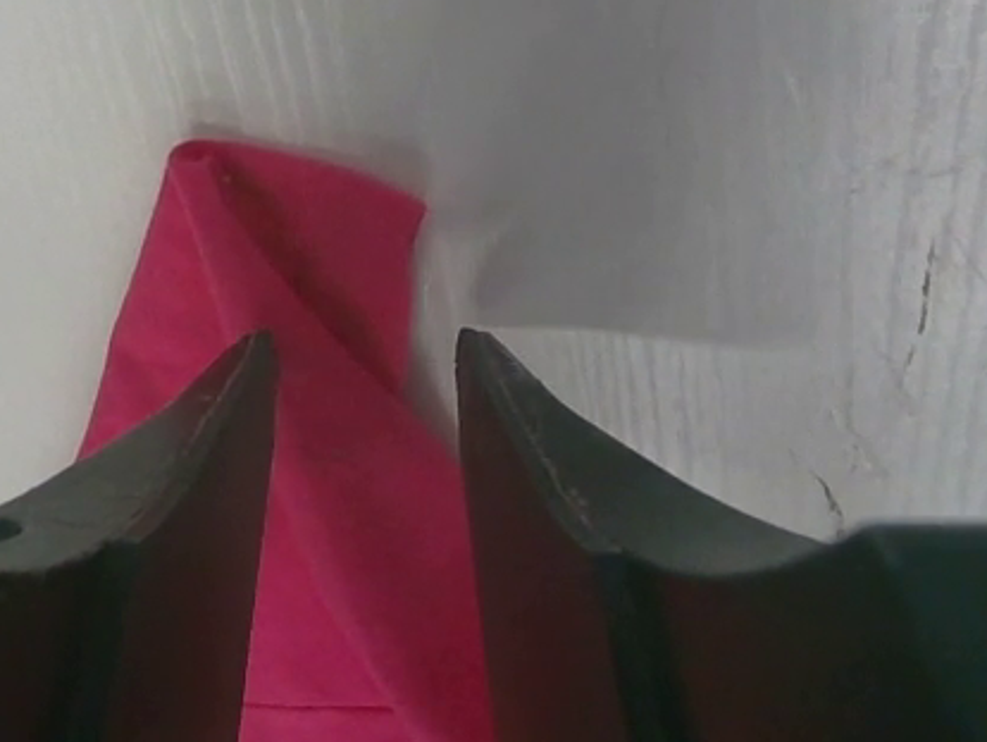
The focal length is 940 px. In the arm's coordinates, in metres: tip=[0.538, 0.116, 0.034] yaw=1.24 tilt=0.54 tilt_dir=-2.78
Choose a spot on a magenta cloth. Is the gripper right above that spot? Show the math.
Magenta cloth: pixel (330, 657)
Spot straight below the gripper: (396, 312)
Error right in the picture ≈ -0.014 m
Error up in the picture ≈ -0.091 m
Picture right, in the arm's axes = (cos(yaw), sin(yaw)) = (cos(1.24), sin(1.24)) = (0.325, 0.946)
Picture up, in the arm's axes = (-sin(yaw), cos(yaw)) = (-0.946, 0.325)
Move = error right × picture right + error up × picture up = -0.014 × (0.325, 0.946) + (-0.091) × (-0.946, 0.325) = (0.082, -0.043) m
Goal = tip + move = (0.538, 0.116) + (0.082, -0.043) = (0.620, 0.073) m
Length of the move = √(0.082² + (-0.043)²) = 0.093 m
Lined up (within 0.02 m)? 0.093 ≥ 0.02, so no
